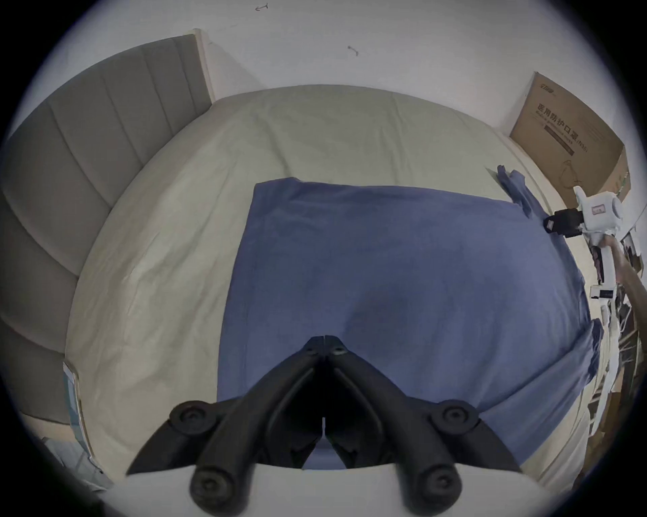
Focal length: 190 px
What's the camera depth reading for the point at (252,163)?
1) 9.6 inches
2) 5.5 inches
Answer: 1) 9.6 inches
Kindly provide the distance between the point at (303,256) and the point at (488,202).
1) 11.7 inches
2) 21.8 inches
Answer: 1) 11.7 inches
Which is farther out, the point at (285,237) or the point at (269,330)?
1) the point at (269,330)
2) the point at (285,237)
Answer: 2) the point at (285,237)
Is distance camera to the point at (411,185) smaller than 6.7 inches?
1) Yes
2) No
Answer: 2) No
Tell me how much more distant the point at (488,202) is than the point at (303,256).
1) 1.4 inches
2) 3.0 inches
3) 2.0 inches
Answer: 3) 2.0 inches
